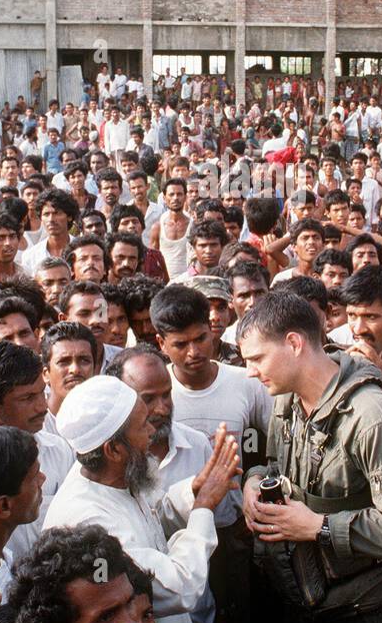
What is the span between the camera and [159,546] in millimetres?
2938

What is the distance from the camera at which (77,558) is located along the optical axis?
2264mm

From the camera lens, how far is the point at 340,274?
19.2 feet

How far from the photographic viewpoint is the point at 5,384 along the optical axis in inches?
140

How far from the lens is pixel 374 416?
2.77m

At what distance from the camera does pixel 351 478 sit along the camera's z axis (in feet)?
9.46

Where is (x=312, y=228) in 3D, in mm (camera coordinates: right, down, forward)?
(888, -611, 6489)

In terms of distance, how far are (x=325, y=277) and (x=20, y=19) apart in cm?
2376

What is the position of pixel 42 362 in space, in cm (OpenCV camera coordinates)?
(-62, 21, 388)

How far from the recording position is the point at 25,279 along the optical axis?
19.8 feet

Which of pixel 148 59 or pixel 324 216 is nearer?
pixel 324 216

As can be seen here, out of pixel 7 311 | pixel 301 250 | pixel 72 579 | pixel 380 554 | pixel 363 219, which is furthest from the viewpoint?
pixel 363 219

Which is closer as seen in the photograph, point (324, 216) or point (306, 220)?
point (306, 220)

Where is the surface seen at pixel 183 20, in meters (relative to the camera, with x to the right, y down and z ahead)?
(-0.25, -9.15, 27.57)

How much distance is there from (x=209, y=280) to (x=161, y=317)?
131cm

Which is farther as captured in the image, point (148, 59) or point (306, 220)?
point (148, 59)

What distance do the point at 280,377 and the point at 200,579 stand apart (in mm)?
673

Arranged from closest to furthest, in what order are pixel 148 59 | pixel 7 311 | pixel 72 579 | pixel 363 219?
pixel 72 579 < pixel 7 311 < pixel 363 219 < pixel 148 59

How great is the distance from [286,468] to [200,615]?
25.3 inches

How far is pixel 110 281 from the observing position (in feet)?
20.4

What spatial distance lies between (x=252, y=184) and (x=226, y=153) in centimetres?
300

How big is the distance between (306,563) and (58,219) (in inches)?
179

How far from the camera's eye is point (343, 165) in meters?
13.6
